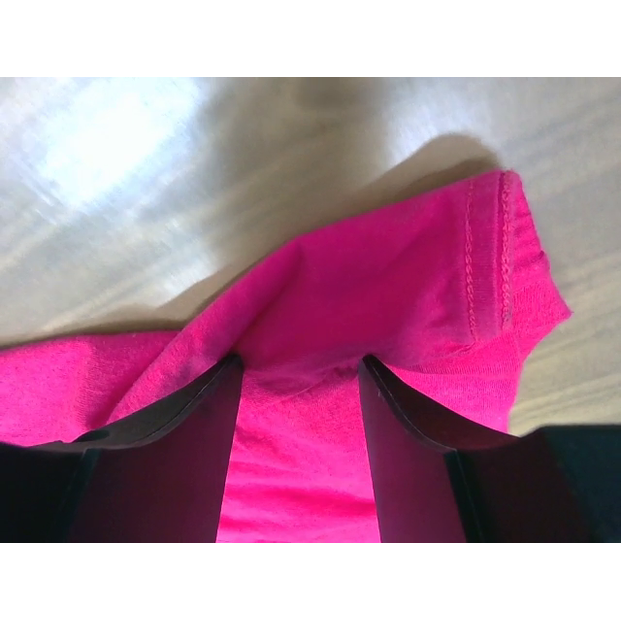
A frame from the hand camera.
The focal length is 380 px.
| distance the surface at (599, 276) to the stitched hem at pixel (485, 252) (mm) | 46 |
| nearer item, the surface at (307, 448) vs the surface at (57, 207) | surface at (57, 207) |
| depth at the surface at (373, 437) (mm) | 114 |
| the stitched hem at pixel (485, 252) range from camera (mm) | 121 |
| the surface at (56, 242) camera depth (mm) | 119 |
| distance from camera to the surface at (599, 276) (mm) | 131 |
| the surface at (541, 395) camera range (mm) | 170 |
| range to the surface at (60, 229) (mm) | 116 |
